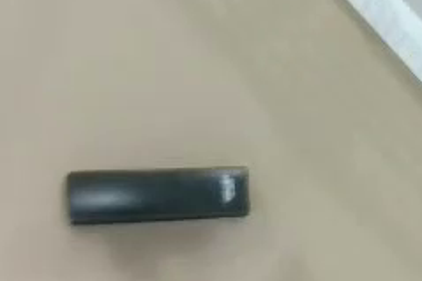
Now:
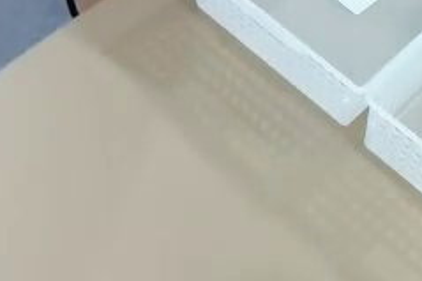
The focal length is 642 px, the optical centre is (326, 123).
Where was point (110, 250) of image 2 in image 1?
[31, 90]
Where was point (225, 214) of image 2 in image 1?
[163, 55]
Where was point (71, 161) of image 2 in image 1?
out of view
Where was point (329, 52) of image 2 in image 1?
out of view
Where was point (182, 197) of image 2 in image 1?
[117, 31]
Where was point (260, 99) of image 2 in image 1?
out of view
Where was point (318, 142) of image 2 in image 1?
out of view
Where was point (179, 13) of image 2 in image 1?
out of view
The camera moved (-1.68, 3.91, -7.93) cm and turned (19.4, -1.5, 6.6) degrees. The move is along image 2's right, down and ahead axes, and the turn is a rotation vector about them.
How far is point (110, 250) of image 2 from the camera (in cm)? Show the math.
Same point in image 1: (31, 90)
Lens distortion: too large to triangulate
Depth by eye ≈ 47.4 cm
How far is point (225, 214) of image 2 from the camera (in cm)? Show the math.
Same point in image 1: (163, 55)
Lens distortion: too large to triangulate
Depth by eye ≈ 50.4 cm
